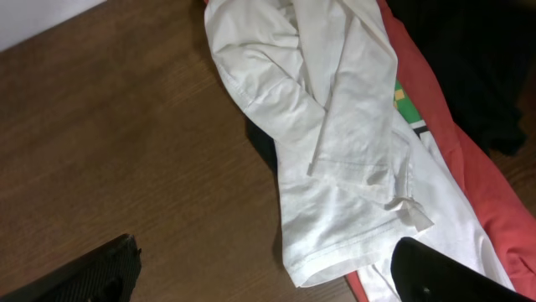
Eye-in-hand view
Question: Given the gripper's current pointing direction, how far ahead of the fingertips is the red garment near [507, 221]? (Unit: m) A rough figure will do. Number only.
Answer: 0.14

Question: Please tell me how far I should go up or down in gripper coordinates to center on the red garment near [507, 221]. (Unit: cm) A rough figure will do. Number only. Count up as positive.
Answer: -10

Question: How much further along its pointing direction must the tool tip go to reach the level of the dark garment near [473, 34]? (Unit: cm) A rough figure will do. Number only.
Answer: 26

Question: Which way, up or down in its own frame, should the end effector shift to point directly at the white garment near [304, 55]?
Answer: up

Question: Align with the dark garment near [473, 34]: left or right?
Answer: right

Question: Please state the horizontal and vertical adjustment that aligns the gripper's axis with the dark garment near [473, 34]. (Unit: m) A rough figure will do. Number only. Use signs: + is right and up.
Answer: 0.23, 0.06

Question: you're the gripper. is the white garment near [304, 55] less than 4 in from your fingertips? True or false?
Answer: False

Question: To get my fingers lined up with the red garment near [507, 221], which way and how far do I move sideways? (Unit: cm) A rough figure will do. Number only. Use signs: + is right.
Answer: 24

